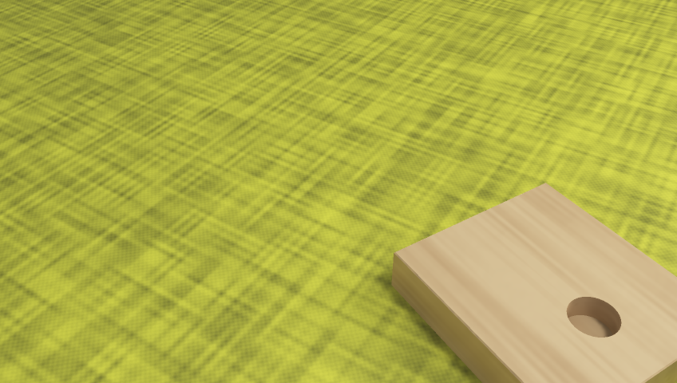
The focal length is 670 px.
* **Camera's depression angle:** 39 degrees
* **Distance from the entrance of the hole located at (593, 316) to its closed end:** 0.010 metres
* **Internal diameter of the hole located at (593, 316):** 0.019 metres
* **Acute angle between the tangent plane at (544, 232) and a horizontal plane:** 0 degrees
